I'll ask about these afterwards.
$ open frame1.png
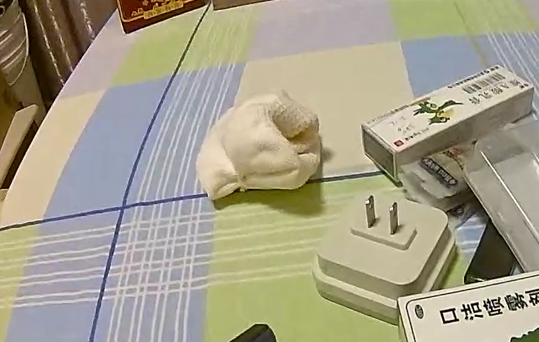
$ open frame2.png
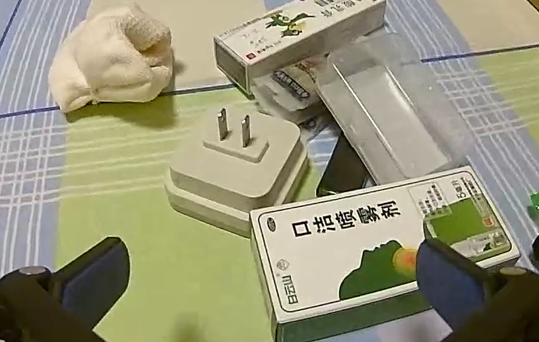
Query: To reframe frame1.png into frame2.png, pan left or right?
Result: Right.
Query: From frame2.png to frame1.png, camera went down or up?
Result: Up.
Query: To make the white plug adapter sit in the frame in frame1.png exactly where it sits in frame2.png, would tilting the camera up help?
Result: No.
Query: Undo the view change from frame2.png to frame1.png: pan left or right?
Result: Right.
